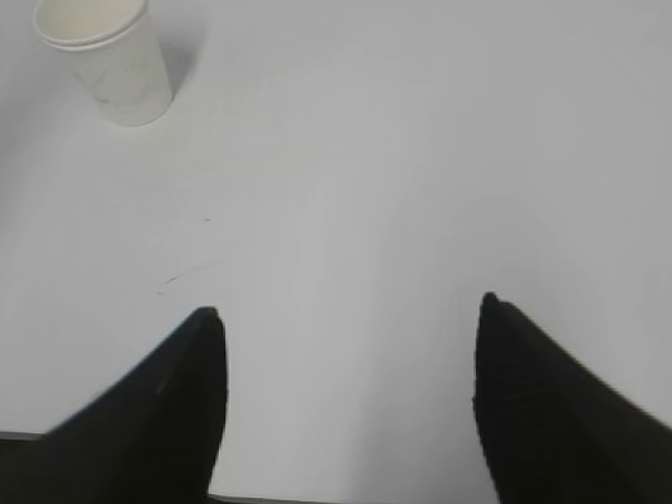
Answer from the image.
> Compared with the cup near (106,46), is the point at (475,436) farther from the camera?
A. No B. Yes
A
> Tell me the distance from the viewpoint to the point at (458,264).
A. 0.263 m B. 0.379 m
B
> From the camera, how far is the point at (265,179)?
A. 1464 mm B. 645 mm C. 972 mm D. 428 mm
D
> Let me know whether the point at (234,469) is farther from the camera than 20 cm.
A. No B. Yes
B
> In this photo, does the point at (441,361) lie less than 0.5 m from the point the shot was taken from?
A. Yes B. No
A
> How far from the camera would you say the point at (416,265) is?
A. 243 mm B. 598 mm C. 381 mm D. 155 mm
C
